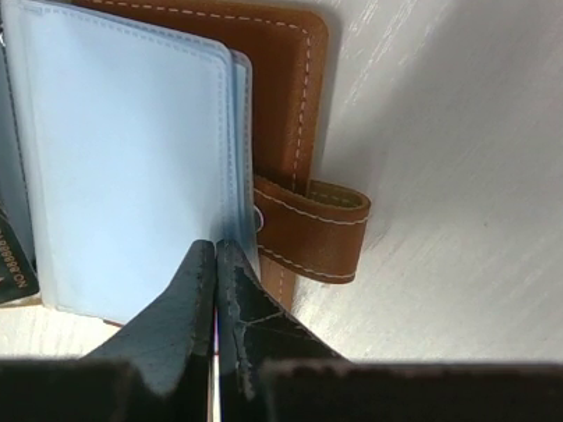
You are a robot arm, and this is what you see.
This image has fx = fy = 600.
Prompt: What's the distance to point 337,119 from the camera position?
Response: About 13.4 cm.

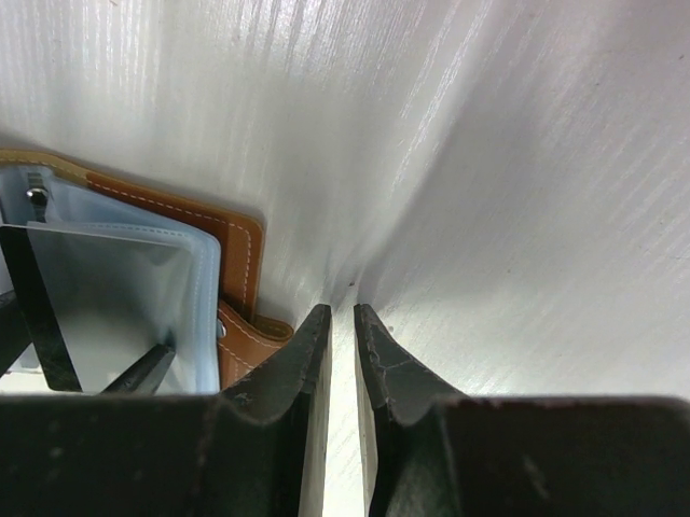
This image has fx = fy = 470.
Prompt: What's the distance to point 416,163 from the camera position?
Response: About 12.2 cm.

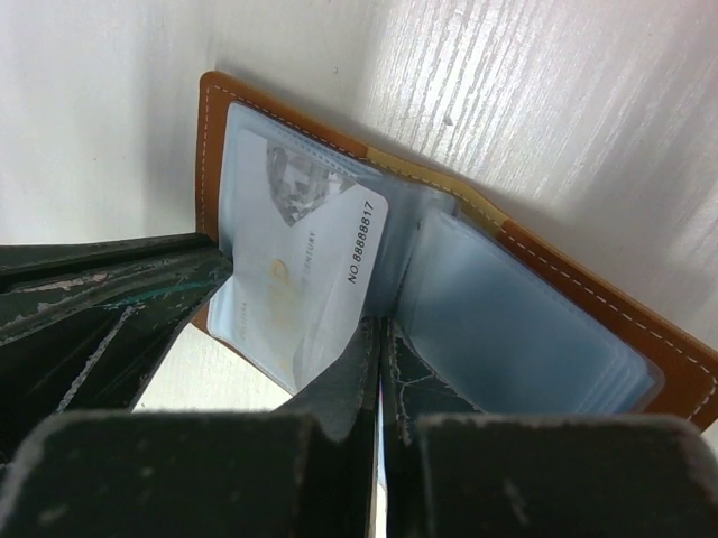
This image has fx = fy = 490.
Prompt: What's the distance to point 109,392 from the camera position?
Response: About 15.5 cm.

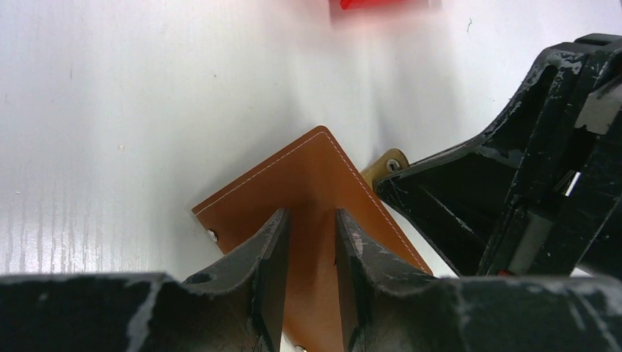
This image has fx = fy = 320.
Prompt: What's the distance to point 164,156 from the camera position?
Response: About 15.3 cm.

